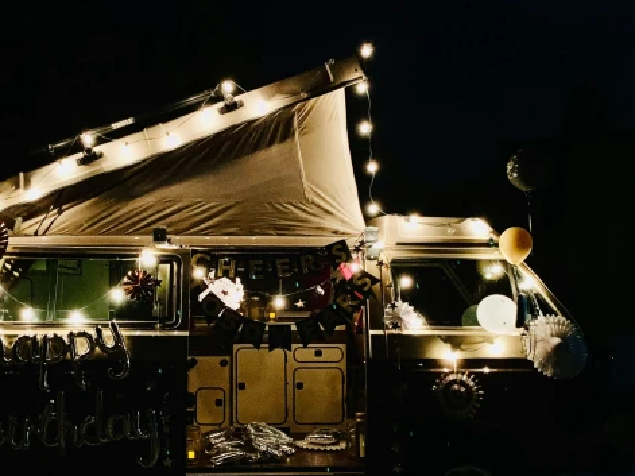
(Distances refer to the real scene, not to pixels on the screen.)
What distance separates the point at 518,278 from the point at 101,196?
3488 mm

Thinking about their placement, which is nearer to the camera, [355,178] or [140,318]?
[140,318]

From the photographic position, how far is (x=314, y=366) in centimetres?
751

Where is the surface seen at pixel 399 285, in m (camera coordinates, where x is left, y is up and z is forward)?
(-0.68, -0.40, 6.22)

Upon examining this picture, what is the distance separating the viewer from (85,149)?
6.00 m

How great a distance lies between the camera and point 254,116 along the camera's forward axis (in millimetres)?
6204

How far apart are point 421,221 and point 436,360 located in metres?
1.18

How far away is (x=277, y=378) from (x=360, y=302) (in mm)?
2041

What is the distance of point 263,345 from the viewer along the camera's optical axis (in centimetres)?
747

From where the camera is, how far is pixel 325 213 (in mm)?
6351

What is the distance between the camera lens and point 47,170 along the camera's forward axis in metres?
5.88

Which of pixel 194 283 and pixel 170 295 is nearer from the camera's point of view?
pixel 170 295

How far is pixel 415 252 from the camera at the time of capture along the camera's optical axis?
20.3 feet

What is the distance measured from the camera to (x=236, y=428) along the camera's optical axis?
7211mm

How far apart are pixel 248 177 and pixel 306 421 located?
8.82 feet

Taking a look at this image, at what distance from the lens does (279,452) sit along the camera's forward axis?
6.17 metres

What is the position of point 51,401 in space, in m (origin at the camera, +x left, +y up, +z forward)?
(1.99, -1.22, 5.37)

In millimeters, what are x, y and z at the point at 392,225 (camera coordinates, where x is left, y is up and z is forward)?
(-622, 98, 6212)

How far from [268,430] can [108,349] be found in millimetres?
2140

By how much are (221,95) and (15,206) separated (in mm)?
1940
